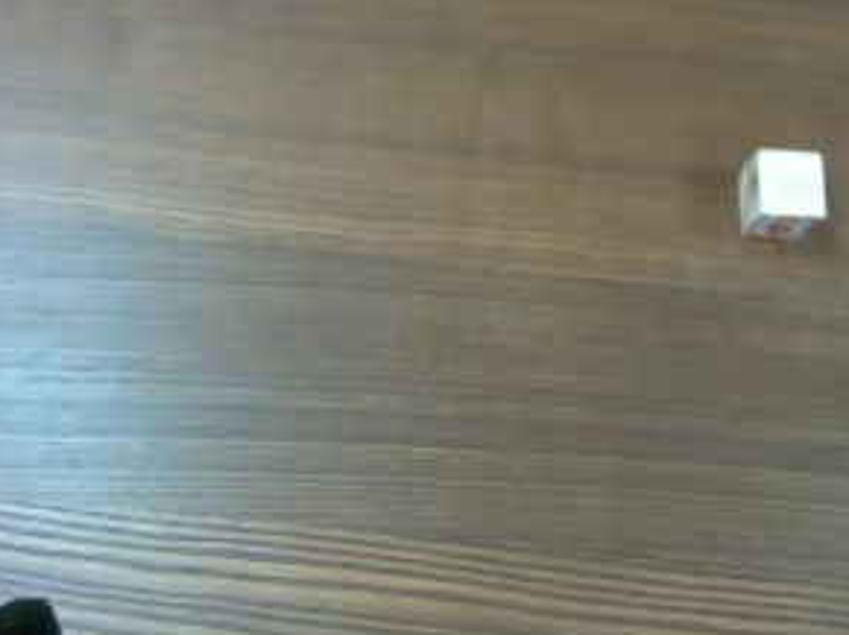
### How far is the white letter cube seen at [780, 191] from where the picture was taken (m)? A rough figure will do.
0.41m

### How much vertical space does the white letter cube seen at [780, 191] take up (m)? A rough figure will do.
0.03m

